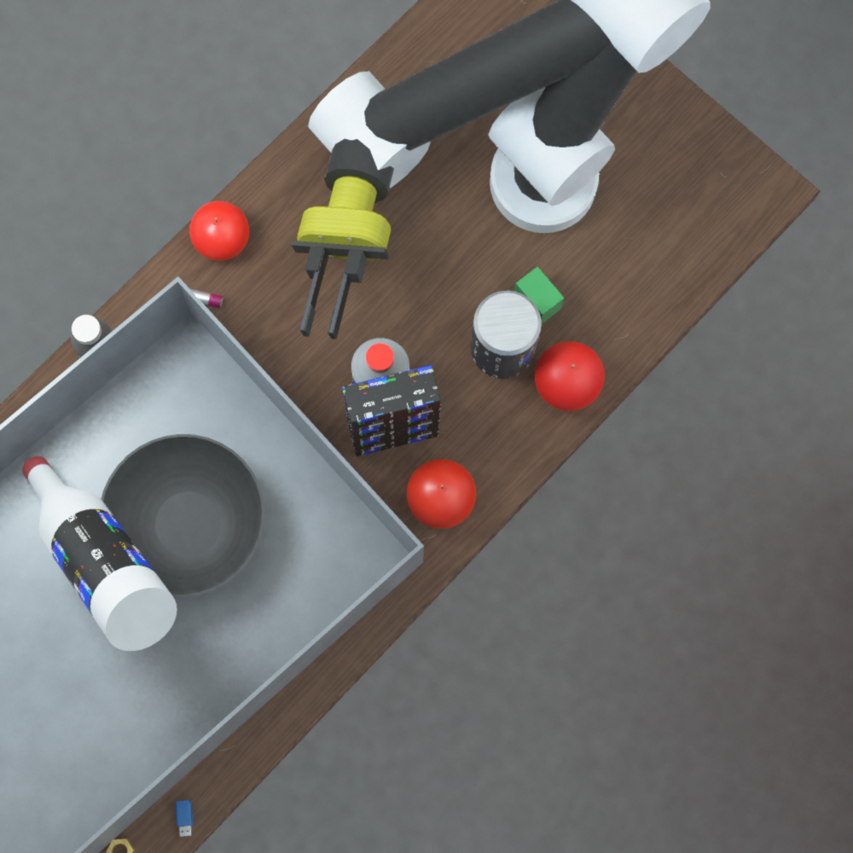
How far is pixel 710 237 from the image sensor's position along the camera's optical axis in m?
2.056

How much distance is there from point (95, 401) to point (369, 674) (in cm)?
86.8

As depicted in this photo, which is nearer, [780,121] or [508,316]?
[508,316]

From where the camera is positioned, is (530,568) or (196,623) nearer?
(196,623)

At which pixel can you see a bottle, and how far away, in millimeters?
(101,561), 1764 millimeters

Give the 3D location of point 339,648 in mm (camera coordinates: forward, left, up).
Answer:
(1944, 96, -246)

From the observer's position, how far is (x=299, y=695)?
1932 mm

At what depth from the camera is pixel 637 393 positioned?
2813 millimetres

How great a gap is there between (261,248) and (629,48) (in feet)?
1.759

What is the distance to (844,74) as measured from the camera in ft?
9.646

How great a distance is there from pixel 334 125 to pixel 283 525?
0.452 m

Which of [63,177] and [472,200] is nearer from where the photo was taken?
[472,200]

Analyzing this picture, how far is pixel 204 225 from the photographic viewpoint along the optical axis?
1.989m

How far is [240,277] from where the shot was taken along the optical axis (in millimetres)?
2039

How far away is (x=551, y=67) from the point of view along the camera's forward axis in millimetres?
1796

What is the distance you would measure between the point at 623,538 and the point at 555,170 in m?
0.990

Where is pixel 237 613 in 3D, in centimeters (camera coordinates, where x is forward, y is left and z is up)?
(194.9, 21.0, -20.8)

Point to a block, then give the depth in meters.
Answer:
[541,293], 1.993 meters

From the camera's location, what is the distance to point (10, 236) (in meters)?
2.862
